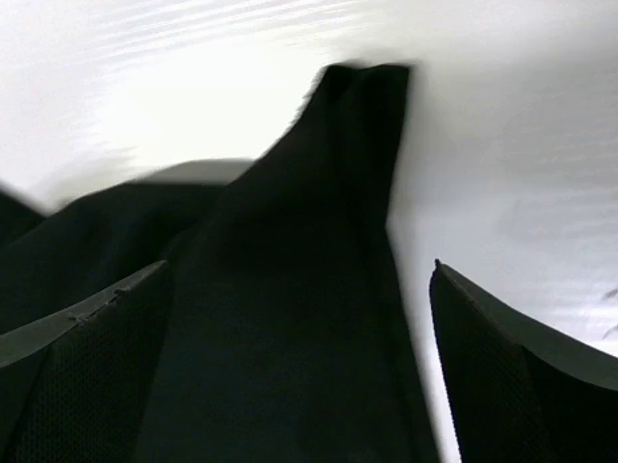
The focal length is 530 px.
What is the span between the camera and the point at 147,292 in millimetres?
131

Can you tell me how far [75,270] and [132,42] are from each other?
0.096 metres

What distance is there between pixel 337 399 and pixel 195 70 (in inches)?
5.51

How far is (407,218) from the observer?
0.189 m

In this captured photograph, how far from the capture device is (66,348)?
0.091 metres

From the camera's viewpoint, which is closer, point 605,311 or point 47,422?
point 47,422

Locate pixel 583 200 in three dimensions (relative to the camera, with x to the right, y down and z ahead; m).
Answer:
(0.091, -0.010, 0.171)

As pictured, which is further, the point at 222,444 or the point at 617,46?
the point at 222,444

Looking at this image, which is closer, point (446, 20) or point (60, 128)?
point (446, 20)

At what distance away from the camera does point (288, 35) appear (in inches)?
7.04

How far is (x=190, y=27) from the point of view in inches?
7.37

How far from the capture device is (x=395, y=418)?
0.213 metres

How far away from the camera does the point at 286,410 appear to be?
0.719ft

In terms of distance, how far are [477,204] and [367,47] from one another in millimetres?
66

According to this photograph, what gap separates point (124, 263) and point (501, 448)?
0.163 metres

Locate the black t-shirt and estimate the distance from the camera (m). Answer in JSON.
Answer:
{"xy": [296, 334], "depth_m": 0.208}

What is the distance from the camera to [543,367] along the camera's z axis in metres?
0.078

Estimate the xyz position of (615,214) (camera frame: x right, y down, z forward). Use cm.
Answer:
(10.1, -0.6, 17.0)
